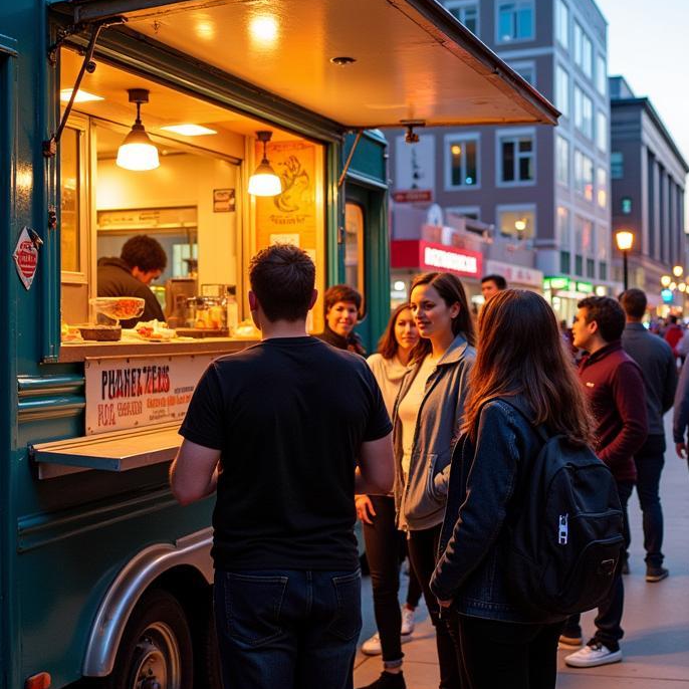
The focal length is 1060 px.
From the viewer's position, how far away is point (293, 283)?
10.2ft

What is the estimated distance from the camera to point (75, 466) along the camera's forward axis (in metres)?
3.60

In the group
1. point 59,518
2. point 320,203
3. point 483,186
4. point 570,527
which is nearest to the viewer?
point 570,527

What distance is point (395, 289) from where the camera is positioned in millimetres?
30743

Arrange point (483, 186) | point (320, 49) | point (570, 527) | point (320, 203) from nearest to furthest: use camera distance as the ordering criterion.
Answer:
1. point (570, 527)
2. point (320, 49)
3. point (320, 203)
4. point (483, 186)

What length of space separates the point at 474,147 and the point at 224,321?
43.7 metres

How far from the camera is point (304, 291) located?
10.3 feet

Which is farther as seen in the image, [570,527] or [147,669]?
[147,669]

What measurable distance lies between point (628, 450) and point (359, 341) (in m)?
1.78

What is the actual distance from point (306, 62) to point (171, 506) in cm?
213

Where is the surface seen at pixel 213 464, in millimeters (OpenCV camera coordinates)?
(-371, 340, 3031)

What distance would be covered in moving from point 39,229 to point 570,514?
6.65 ft

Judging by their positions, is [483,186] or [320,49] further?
[483,186]

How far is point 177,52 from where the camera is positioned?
15.4ft

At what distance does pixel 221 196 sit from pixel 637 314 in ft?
11.2

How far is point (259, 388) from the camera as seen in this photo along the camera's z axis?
9.85 feet

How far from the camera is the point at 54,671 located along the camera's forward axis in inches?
142

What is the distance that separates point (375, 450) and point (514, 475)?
1.60 feet

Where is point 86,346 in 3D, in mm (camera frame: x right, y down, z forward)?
(-956, 5, 3992)

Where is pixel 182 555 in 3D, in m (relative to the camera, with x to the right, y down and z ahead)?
(-0.66, 0.86, 4.34)

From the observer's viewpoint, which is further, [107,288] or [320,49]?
[107,288]

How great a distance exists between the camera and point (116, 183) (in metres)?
8.35

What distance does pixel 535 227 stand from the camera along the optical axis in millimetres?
47934
